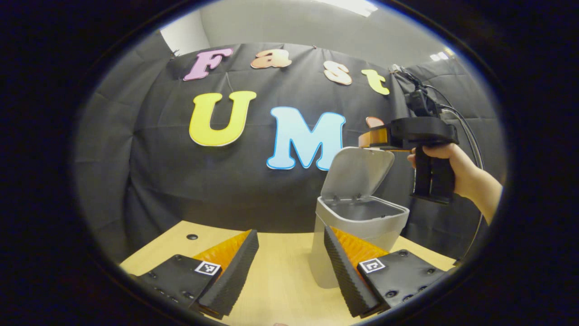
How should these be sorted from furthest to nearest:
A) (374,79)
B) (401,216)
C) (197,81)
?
(374,79) > (197,81) > (401,216)

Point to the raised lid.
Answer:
(357, 172)

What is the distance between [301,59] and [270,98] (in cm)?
42.5

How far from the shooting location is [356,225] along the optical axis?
0.791 ft

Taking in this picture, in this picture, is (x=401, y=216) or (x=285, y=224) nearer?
(x=401, y=216)

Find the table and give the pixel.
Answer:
(280, 280)

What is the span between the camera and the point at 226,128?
0.63m

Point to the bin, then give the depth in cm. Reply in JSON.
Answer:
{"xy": [357, 226], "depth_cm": 24.1}

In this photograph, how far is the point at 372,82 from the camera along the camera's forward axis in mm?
768

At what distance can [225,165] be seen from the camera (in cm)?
63.8

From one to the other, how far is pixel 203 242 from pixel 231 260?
0.60m

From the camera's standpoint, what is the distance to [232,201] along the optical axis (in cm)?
65.0

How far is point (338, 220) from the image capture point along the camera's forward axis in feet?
0.86

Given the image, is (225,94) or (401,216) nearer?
(401,216)

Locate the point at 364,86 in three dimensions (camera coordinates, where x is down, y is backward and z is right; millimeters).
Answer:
(-647, -756, 529)

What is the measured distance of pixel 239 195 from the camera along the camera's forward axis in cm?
65.6

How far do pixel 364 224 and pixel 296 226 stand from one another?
0.53m

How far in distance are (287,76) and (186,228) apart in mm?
1092

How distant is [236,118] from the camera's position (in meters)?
0.64

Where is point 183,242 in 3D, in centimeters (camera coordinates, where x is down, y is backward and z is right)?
(37.1, -42.5, -46.1)
